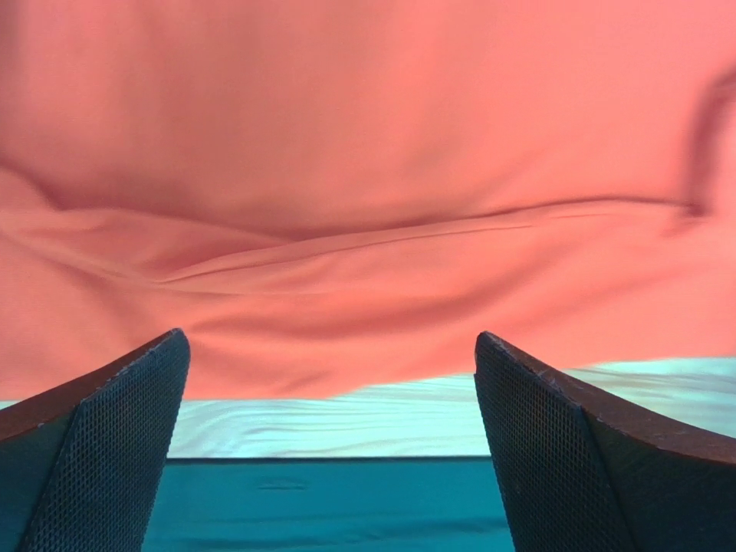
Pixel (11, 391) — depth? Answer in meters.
0.203 meters.

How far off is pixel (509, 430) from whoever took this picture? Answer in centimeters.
12.1 centimeters.

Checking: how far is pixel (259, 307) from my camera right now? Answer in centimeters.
23.2 centimeters.

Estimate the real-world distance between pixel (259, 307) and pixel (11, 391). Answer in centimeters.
11.3 centimeters.

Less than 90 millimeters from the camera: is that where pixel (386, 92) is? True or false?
False.

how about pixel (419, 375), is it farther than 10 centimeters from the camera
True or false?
True.

